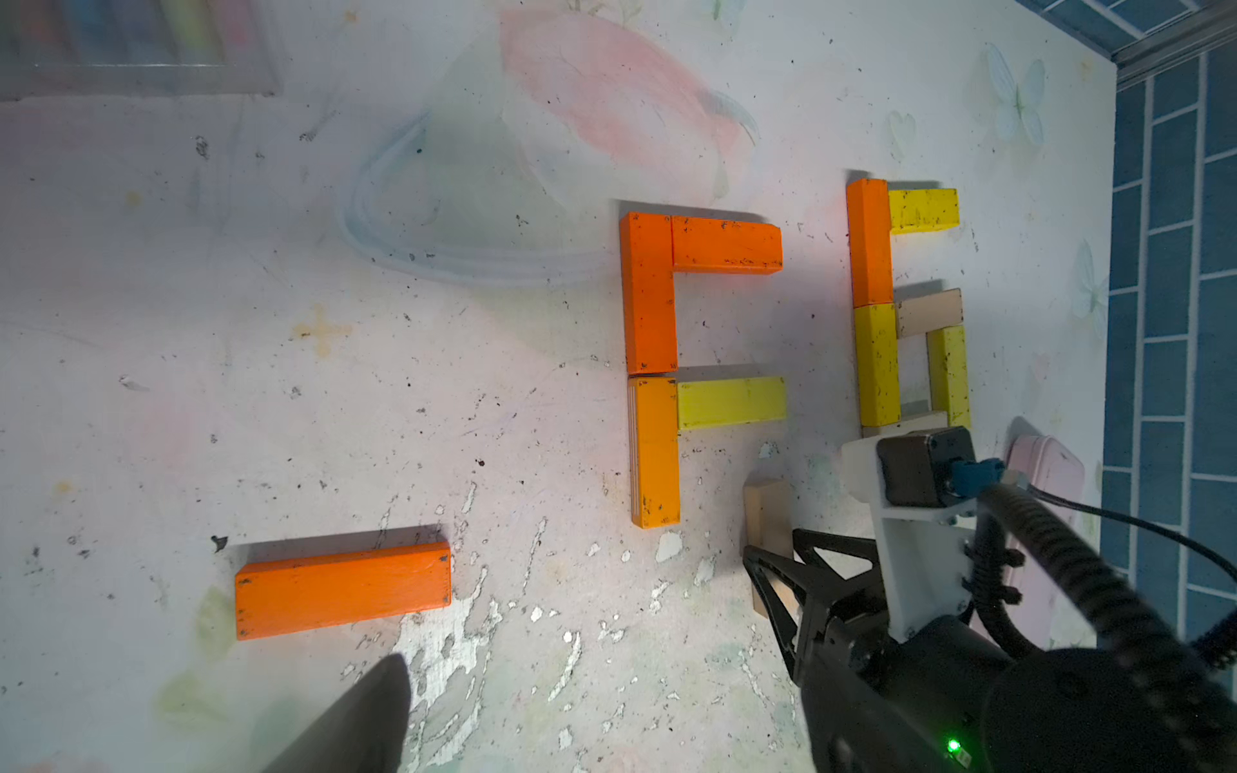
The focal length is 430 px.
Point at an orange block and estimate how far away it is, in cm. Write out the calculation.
Pixel: (298, 594)
Opposite edges: (339, 555), (346, 622)
Size in pixels = √((346 - 339)² + (622 - 555)²) = 67 px
True size ≈ 3.1 cm
Distance from the camera = focal length × true size / size in pixels = 430 × 3.1 / 67 = 19.9 cm
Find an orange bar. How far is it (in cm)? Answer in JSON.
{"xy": [715, 245], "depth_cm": 27.7}
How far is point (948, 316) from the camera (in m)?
0.371
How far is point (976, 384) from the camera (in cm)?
41.6
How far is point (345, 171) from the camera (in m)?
0.211
